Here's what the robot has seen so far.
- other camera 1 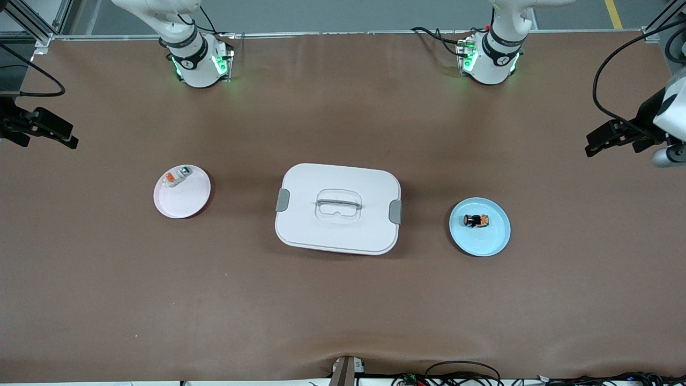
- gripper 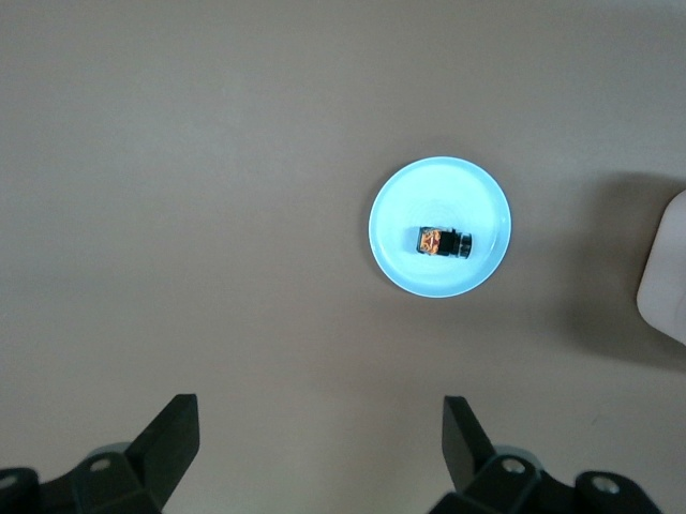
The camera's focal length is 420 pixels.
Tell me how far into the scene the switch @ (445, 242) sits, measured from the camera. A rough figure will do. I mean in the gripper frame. 535 mm
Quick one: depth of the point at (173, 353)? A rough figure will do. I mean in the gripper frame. 607 mm
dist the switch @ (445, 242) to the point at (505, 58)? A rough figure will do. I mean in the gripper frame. 247 mm
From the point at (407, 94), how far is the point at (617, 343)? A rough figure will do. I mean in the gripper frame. 449 mm
